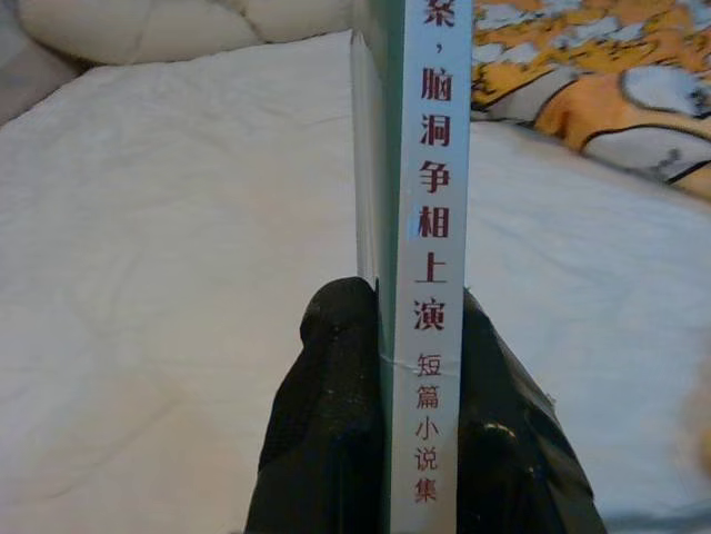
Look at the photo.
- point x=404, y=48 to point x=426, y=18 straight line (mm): 5
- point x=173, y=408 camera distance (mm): 326
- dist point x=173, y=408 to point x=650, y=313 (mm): 361
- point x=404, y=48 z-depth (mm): 62
